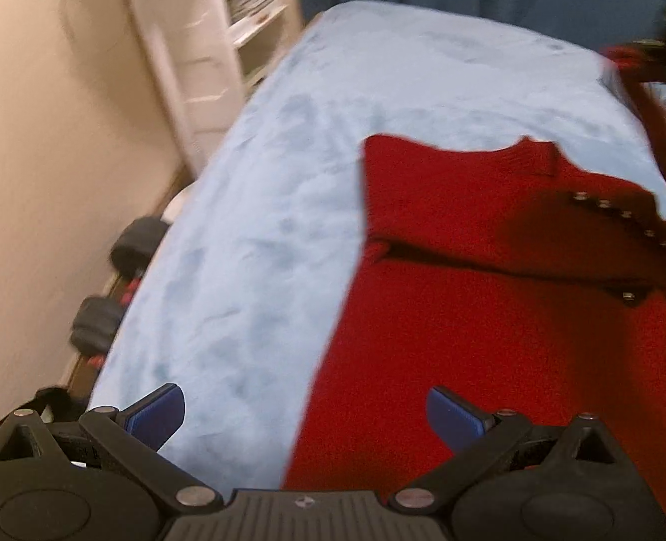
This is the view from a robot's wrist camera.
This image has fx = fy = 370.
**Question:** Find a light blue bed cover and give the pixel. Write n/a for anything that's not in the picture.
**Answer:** x=269, y=214

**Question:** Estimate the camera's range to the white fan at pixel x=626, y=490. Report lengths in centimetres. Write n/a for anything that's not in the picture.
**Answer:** n/a

